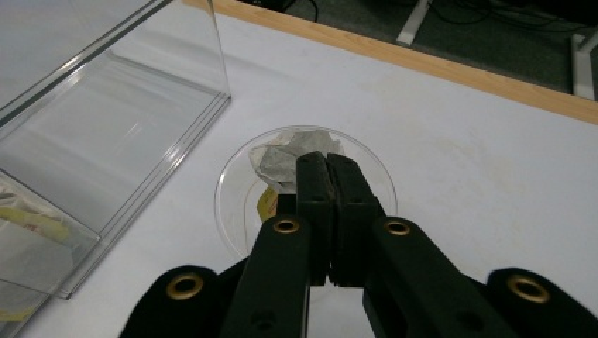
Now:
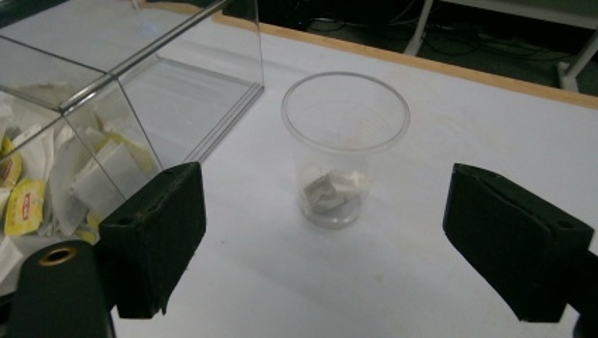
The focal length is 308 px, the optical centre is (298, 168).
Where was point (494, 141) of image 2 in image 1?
[504, 178]
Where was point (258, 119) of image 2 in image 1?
[222, 141]
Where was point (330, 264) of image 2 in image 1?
out of view
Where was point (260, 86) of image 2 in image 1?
[226, 96]
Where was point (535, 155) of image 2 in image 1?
[552, 198]
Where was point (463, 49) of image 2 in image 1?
[472, 18]
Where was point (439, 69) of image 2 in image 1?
[445, 70]
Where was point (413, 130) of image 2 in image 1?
[409, 161]
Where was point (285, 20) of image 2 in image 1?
out of view
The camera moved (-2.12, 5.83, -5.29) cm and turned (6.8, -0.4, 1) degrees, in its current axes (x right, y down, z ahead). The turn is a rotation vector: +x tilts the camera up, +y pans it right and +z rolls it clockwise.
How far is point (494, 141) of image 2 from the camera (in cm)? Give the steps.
Same point in image 1: (504, 178)
Lens distortion: small
With the camera's turn undone = (504, 178) rotated by (-6.8, 0.4, -1) degrees = (510, 211)
Parallax in y = 211 - 141 = 70 px
Pixels from centre = 211 - 168 = 43 px
Depth = (focal length * move down - pixels from centre * move ahead) / parallax = (308 * 5.83 - 43 * (-5.29)) / 70 = (1795.64 - (-227.47)) / 70 = 2023.11 / 70 = 28.9 cm
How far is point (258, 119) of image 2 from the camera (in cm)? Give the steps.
Same point in image 1: (222, 141)
Lens distortion: small
With the camera's turn undone = (222, 141) rotated by (-6.8, 0.4, -1) degrees = (224, 179)
Parallax in y = 179 - 119 = 60 px
Pixels from centre = 179 - 168 = 11 px
Depth = (focal length * move down - pixels from centre * move ahead) / parallax = (308 * 5.83 - 11 * (-5.29)) / 60 = (1795.64 - (-58.19)) / 60 = 1853.83 / 60 = 30.9 cm
